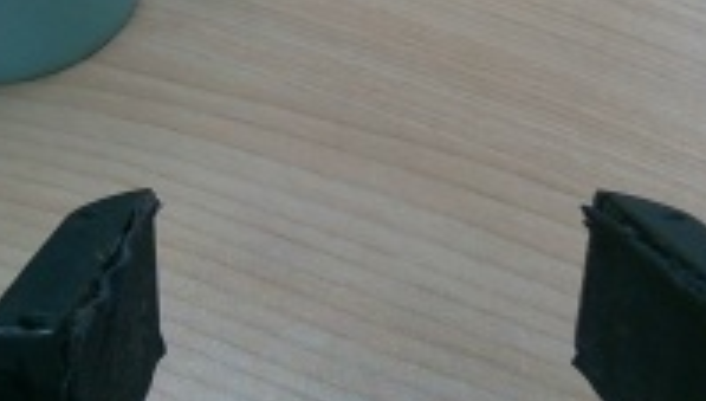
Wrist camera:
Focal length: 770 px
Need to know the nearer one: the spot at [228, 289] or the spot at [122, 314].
the spot at [122, 314]
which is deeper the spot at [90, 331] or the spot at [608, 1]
the spot at [608, 1]
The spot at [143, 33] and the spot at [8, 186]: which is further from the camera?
the spot at [143, 33]
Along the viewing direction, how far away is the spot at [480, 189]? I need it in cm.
17.8 cm
